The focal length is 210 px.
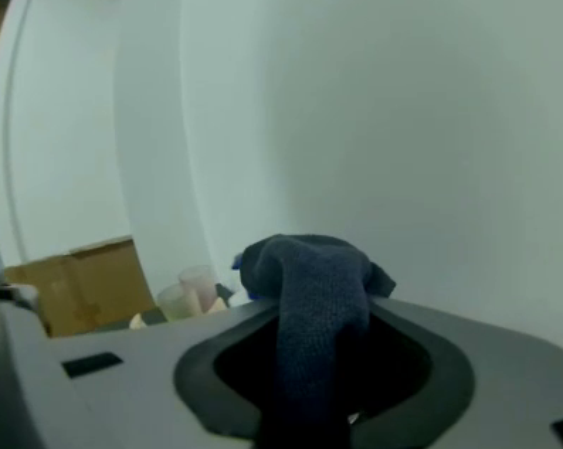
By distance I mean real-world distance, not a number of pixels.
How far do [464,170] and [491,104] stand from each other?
0.135 ft

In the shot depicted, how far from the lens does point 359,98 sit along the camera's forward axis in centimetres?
13.4

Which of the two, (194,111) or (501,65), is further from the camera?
(194,111)

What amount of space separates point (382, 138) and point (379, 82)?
0.040 meters

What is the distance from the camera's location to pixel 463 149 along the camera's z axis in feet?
0.292

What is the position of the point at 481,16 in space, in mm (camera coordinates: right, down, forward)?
(101, -108, 48)

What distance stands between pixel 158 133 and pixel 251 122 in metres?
0.430

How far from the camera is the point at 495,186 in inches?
3.16

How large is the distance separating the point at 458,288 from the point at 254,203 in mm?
281

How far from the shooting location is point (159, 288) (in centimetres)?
60.2

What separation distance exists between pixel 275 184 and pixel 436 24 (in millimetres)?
228

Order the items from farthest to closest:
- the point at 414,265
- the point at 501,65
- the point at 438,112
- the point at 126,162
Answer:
the point at 126,162 → the point at 414,265 → the point at 438,112 → the point at 501,65

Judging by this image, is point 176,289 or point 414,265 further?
point 176,289

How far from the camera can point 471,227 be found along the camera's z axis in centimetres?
9.9

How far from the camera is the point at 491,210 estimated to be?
0.283 ft

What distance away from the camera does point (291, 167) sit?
0.231 metres

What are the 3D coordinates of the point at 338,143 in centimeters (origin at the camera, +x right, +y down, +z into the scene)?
(4.7, -6.8, 16.6)

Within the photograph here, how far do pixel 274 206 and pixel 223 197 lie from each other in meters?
0.190

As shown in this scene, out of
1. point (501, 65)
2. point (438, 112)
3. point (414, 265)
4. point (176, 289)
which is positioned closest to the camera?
point (501, 65)

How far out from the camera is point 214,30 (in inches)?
12.13

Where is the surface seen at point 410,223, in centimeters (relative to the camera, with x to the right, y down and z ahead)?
(9.1, 0.1, 13.5)

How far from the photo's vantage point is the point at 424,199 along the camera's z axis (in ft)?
0.394

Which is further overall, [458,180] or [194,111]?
[194,111]
